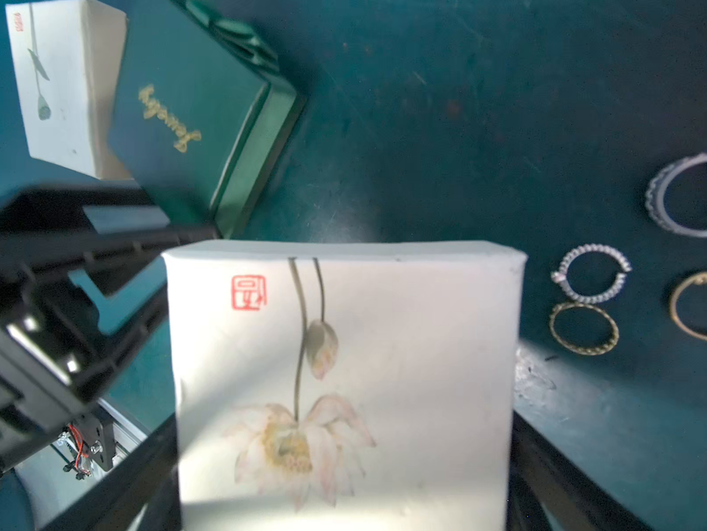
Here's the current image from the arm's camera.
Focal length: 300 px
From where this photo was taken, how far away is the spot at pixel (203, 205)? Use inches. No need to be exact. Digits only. 5
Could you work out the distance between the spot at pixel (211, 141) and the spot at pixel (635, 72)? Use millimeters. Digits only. 150
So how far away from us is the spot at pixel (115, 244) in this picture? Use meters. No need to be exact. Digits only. 0.11
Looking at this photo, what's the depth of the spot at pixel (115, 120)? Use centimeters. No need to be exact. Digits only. 15
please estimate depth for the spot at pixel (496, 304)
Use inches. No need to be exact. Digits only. 3
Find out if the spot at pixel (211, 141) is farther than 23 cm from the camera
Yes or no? no
